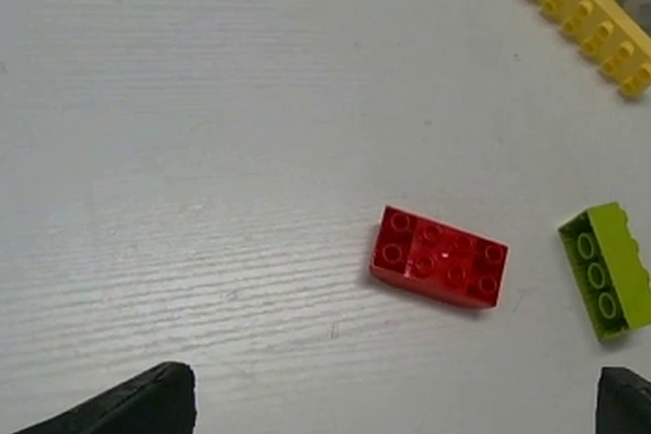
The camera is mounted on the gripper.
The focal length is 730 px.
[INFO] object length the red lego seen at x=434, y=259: 2.5 inches
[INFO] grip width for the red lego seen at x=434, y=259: 1.3 inches
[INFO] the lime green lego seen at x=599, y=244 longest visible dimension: 2.4 inches
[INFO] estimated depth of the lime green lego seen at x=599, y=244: 14.4 inches
